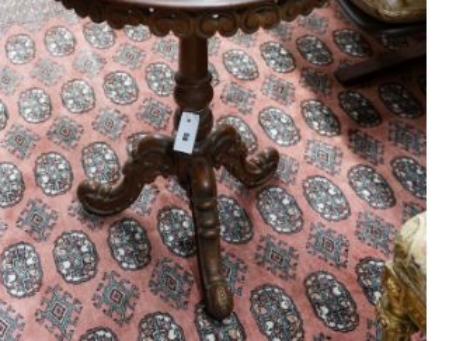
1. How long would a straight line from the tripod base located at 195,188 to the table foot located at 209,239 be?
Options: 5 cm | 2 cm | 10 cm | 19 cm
10 cm
